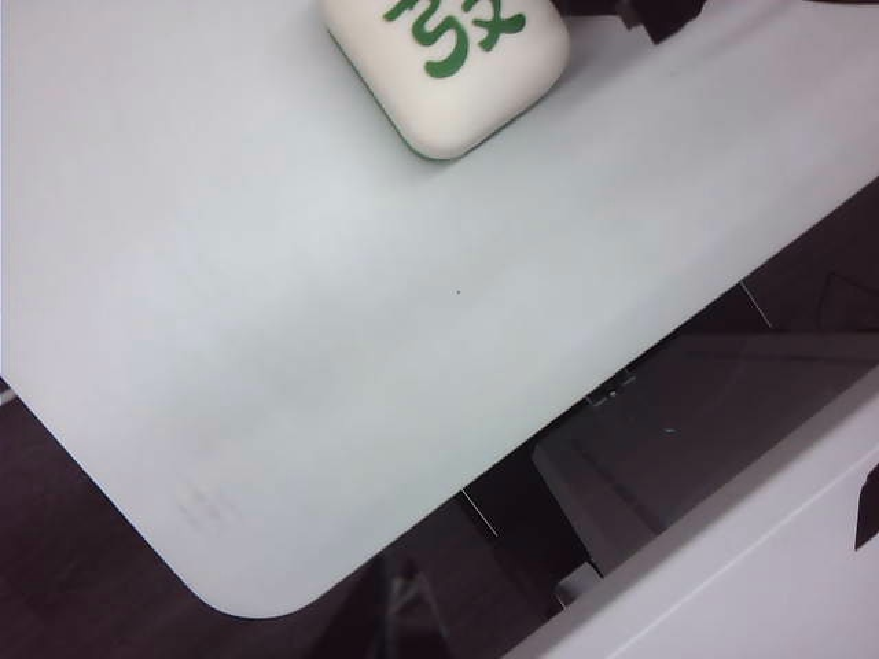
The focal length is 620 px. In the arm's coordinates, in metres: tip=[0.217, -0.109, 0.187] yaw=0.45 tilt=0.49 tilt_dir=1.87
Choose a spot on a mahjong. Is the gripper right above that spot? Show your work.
Mahjong: pixel (447, 62)
Going straight down, the gripper lands at: (399, 387)
Gap right in the image ≈ 0.018 m
Gap up in the image ≈ 0.152 m
Image right, in the arm's axes = (cos(yaw), sin(yaw)) = (cos(0.45), sin(0.45)) = (0.900, 0.435)
Image up, in the arm's axes = (-sin(yaw), cos(yaw)) = (-0.435, 0.900)
Move = gap right × image right + gap up × image up = 0.018 × (0.900, 0.435) + 0.152 × (-0.435, 0.900) = (-0.050, 0.145) m
Goal = tip + move = (0.217, -0.109) + (-0.050, 0.145) = (0.167, 0.036) m
Length of the move = √((-0.050)² + 0.145²) = 0.153 m
Lined up (within 0.02 m)? 0.153 ≥ 0.02, so no
